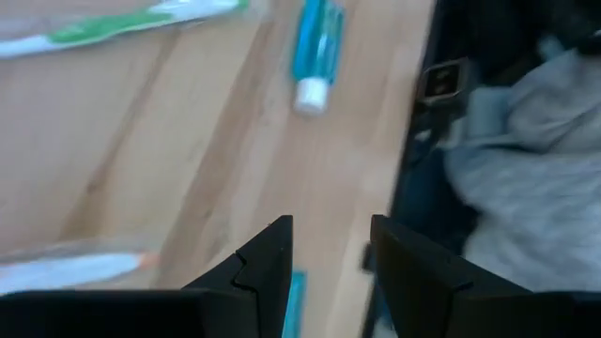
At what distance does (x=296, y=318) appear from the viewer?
0.652 ft

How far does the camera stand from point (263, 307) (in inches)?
2.53

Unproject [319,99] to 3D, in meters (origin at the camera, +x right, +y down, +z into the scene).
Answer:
(0.012, -0.052, 0.221)

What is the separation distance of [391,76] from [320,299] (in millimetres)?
221

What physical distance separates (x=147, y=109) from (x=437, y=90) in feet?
0.89

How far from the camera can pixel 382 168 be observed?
0.955 feet

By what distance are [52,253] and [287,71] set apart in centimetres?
17.9

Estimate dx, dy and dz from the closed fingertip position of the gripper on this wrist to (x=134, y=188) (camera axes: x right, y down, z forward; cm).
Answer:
(-10.2, -1.0, 5.5)

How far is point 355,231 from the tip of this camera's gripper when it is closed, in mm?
164

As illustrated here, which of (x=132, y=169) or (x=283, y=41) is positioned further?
(x=283, y=41)

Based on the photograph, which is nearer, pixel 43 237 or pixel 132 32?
pixel 43 237

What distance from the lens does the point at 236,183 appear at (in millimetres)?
201

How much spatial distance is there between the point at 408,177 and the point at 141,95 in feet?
0.82

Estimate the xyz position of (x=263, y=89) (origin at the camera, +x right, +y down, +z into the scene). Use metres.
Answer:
(-0.028, -0.059, 0.216)

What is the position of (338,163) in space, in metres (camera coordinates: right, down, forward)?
(0.030, -0.007, 0.257)

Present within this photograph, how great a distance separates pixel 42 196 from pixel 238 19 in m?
0.15

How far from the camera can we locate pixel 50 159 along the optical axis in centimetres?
14.3

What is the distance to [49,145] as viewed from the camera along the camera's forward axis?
0.14 metres

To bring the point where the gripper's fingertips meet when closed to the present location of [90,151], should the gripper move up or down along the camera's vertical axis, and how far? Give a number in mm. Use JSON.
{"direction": "up", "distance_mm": 29}

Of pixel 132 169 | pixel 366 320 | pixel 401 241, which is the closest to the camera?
pixel 401 241

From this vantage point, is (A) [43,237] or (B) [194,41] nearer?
(A) [43,237]

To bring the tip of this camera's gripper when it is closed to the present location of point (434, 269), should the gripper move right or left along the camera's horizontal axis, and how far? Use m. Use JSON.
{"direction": "right", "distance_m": 0.019}

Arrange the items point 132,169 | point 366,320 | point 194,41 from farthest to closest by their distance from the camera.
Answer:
point 366,320, point 194,41, point 132,169

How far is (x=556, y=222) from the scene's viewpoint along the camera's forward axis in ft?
0.94

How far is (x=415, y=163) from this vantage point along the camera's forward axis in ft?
1.05

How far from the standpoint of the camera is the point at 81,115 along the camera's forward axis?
151 mm

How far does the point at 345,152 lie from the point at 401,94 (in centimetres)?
10.6
